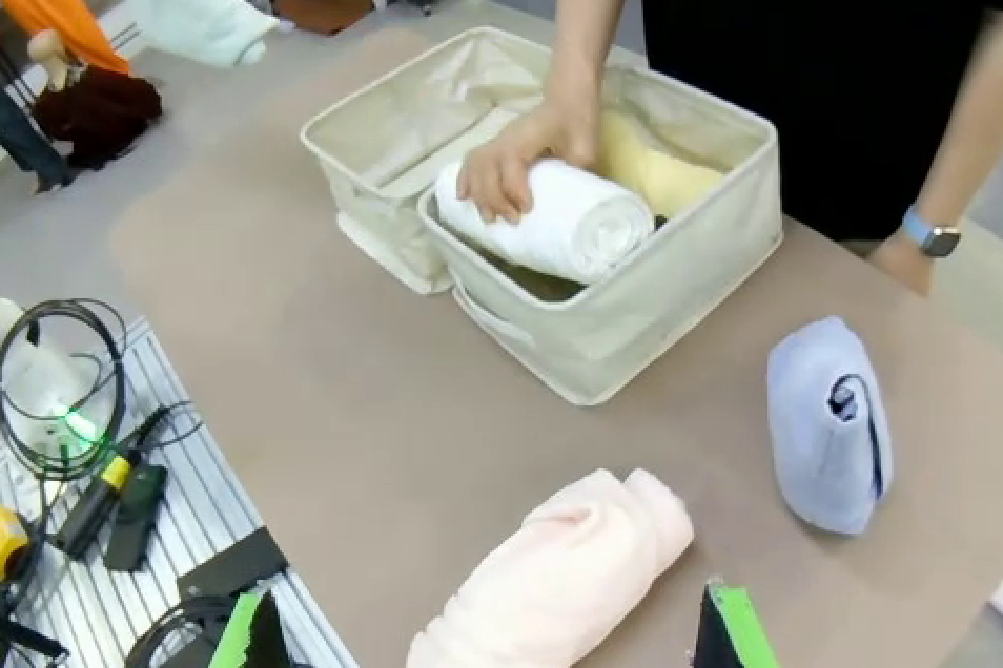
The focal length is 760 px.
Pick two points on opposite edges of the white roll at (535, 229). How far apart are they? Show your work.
Real size ≈ 9.7 cm
Endpoints: (520, 266), (563, 163)
Size in pixels = sqrt((563 - 520)^2 + (266 - 163)^2) = 112 px
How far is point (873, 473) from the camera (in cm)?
46.8
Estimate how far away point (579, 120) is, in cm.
66.5
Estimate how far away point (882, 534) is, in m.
0.539
